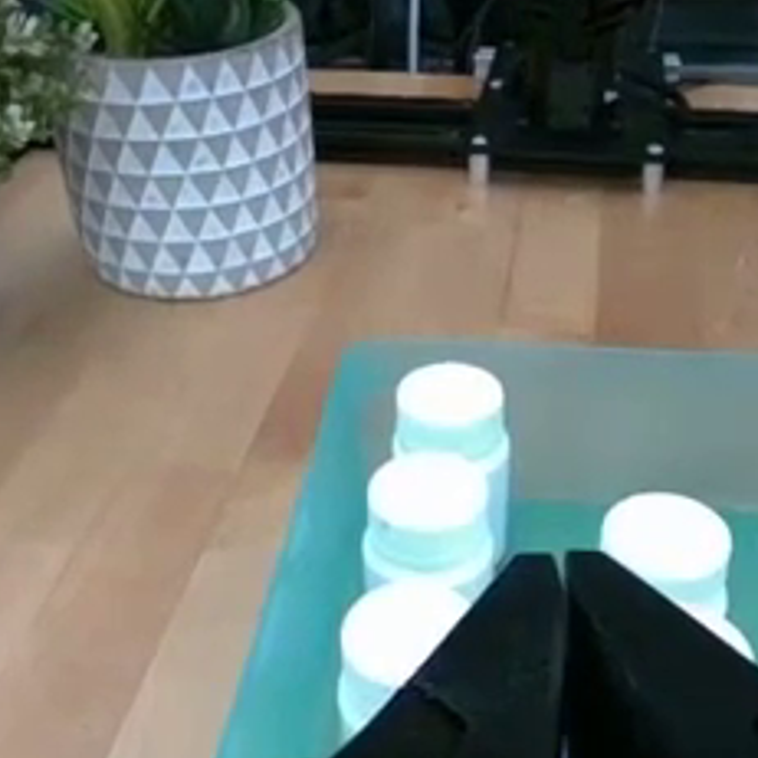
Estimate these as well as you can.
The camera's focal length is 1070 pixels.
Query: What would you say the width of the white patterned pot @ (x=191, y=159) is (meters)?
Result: Probably around 0.123 m.
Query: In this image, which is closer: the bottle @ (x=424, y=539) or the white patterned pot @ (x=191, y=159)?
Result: Closer: the bottle
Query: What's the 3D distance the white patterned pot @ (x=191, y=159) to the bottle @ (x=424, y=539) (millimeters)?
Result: ~278 mm
